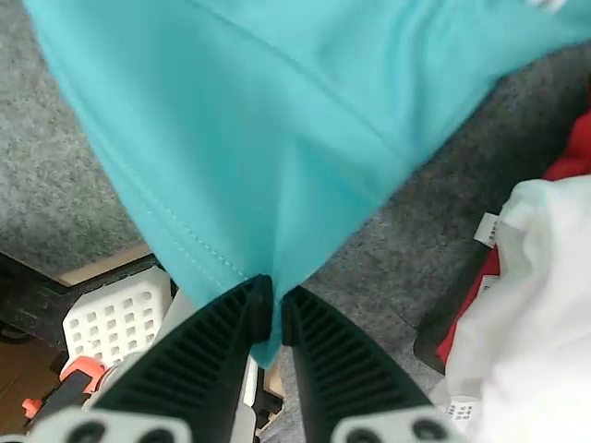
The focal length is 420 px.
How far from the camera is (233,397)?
0.098m

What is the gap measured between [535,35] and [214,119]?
120mm

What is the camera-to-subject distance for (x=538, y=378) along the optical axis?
0.473ft

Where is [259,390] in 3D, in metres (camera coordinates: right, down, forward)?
(-0.019, 0.100, 0.242)

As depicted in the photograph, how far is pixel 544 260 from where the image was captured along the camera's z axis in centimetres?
12.0

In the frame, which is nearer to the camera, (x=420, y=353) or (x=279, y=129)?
(x=279, y=129)

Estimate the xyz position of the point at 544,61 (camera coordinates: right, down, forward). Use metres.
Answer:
(0.099, -0.061, 0.164)

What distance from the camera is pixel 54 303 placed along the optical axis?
227mm

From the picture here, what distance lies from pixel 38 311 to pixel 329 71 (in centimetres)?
19.9

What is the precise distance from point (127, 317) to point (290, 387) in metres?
0.103

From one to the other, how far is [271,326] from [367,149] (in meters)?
0.081

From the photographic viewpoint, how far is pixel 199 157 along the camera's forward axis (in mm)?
165

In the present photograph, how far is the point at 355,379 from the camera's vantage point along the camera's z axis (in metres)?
0.089

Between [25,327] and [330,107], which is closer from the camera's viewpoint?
[330,107]

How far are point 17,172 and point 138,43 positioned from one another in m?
0.093

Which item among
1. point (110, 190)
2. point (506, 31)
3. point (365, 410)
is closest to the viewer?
point (365, 410)

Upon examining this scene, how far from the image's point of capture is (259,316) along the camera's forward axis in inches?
4.64

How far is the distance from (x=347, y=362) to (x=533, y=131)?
0.139 meters

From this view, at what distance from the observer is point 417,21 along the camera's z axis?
5.79 inches

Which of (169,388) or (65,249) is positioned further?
(65,249)

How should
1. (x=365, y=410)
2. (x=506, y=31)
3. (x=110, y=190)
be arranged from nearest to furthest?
(x=365, y=410) < (x=506, y=31) < (x=110, y=190)

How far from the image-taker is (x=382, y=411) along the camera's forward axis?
0.266ft

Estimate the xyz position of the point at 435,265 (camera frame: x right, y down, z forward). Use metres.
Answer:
(0.071, 0.024, 0.208)
